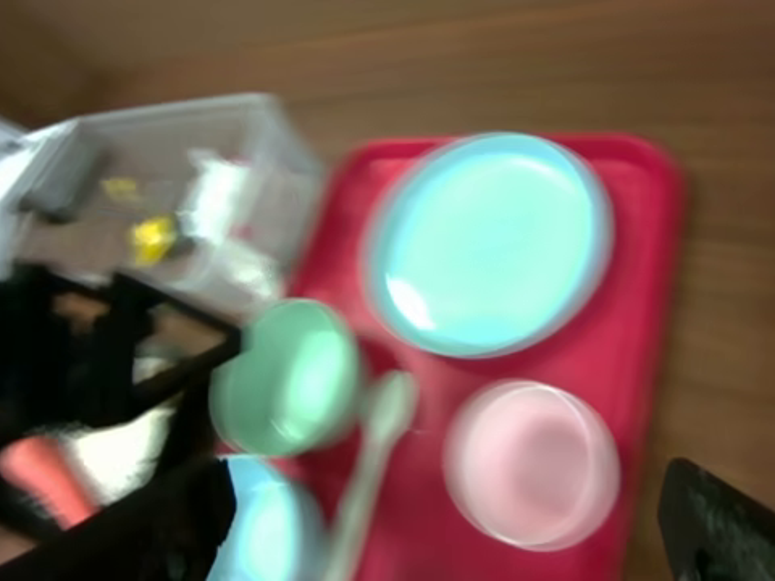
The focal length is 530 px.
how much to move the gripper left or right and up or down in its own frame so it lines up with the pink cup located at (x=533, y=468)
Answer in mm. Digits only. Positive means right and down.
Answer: 57, 167
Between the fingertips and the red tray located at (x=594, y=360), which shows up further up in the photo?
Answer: the red tray located at (x=594, y=360)
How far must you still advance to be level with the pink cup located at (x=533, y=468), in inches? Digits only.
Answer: 7.1
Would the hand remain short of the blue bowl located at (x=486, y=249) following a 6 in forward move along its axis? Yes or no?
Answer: yes
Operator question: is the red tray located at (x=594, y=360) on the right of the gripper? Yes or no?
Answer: yes
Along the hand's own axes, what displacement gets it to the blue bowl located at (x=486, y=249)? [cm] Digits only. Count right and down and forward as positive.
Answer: 3.4, 6.9, 31.2
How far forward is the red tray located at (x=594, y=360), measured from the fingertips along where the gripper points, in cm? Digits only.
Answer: 22.1
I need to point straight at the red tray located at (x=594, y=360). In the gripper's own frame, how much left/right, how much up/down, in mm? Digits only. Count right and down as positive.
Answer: 100, 113
